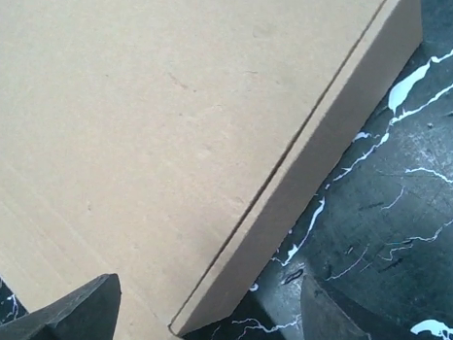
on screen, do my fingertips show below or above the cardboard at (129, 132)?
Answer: Below.
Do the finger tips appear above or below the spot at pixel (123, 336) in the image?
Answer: Above.
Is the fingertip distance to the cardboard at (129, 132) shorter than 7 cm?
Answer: No.
